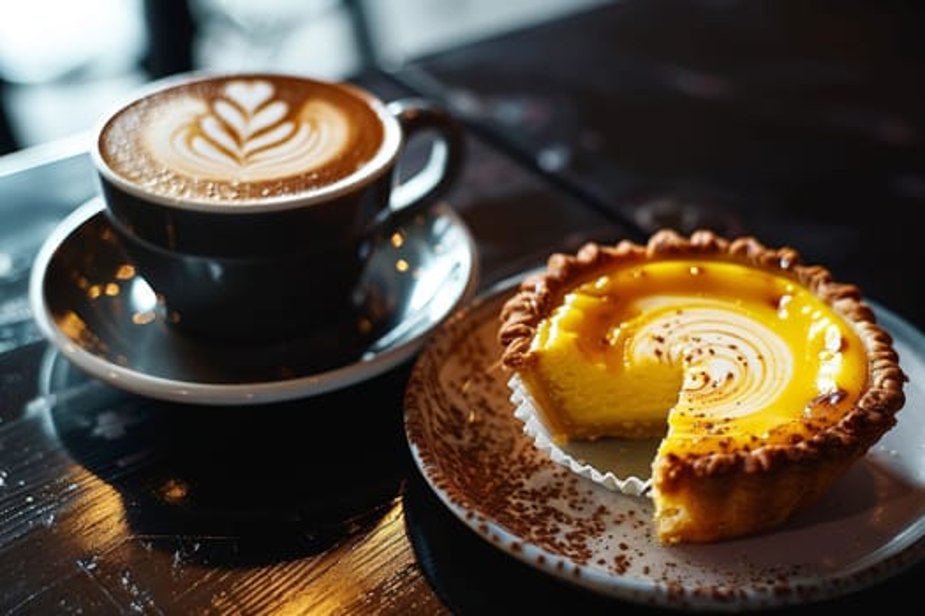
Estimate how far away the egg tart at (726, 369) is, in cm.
52.4
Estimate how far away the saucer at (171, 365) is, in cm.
57.1
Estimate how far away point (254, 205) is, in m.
0.561
